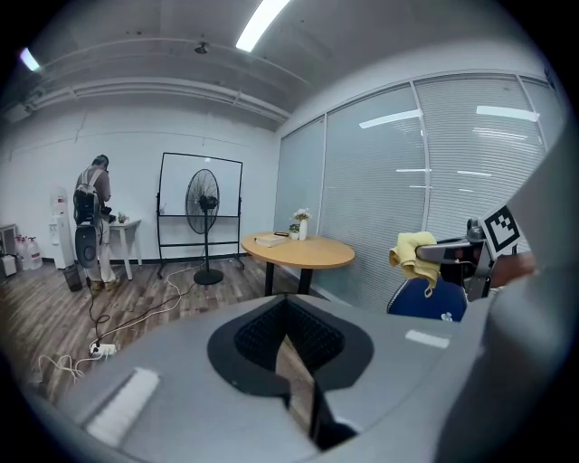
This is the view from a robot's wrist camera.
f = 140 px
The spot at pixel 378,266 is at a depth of 1.100 meters.
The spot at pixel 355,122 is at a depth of 1.203 meters.
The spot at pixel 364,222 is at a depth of 1.227 meters.
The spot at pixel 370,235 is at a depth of 1.175 meters.
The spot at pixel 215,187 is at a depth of 1.738 meters.
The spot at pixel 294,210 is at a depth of 2.125 meters.
